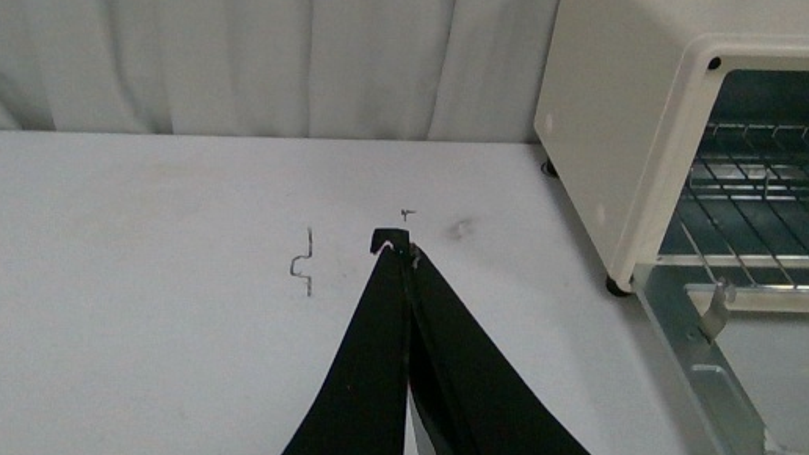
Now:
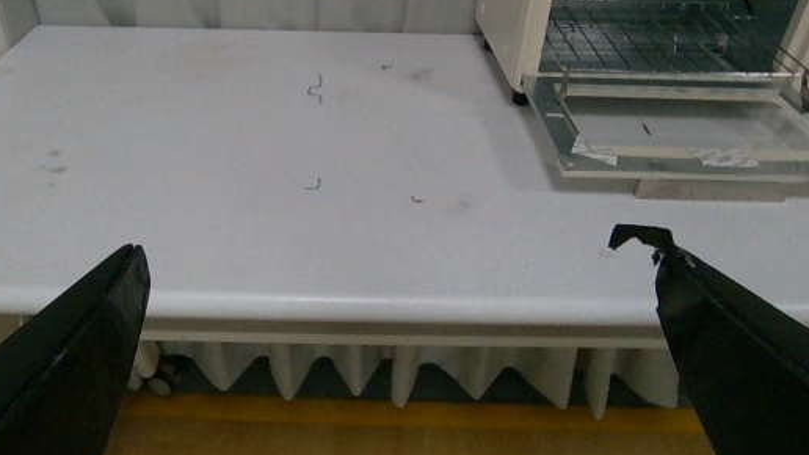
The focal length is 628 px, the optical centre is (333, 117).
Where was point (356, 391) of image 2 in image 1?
hidden
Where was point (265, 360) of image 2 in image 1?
hidden
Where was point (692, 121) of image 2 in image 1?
hidden
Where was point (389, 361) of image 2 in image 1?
hidden
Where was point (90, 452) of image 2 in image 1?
on the gripper
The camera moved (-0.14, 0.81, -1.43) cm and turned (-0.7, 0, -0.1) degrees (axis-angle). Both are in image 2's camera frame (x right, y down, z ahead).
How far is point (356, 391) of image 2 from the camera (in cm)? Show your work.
In image 1: hidden, so can't triangulate
Depth: about 90.9 cm
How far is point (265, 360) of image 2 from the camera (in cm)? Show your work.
In image 1: hidden, so can't triangulate
Depth: about 94.5 cm
